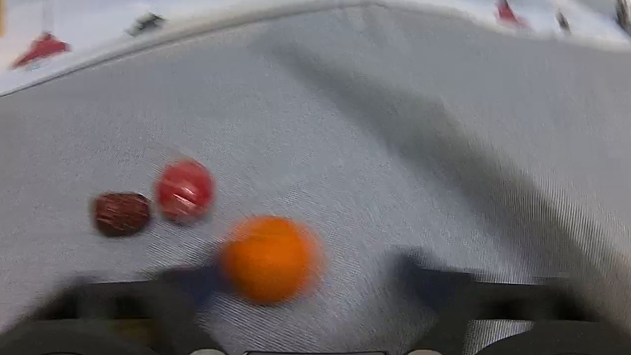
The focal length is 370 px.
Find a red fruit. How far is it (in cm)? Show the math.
Location: (184, 187)
Endpoints: (167, 218), (202, 165)
Apparent span = √((202 - 167)² + (218 - 165)²) = 64 px
Real span ≈ 3.0 cm
Distance = focal length · real span / apparent span = 370 · 3.0 / 64 = 17.3 cm
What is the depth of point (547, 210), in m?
0.139
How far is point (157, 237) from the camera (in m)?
0.157
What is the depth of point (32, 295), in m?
0.123
